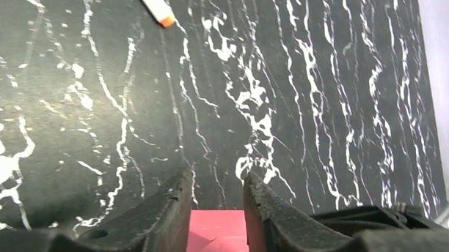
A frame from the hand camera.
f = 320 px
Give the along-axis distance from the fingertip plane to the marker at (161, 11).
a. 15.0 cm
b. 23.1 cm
a

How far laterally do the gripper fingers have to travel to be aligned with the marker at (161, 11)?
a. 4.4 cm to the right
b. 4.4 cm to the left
b

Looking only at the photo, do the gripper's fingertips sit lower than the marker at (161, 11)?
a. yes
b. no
a

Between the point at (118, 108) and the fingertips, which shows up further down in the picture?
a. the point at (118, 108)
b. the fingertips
b

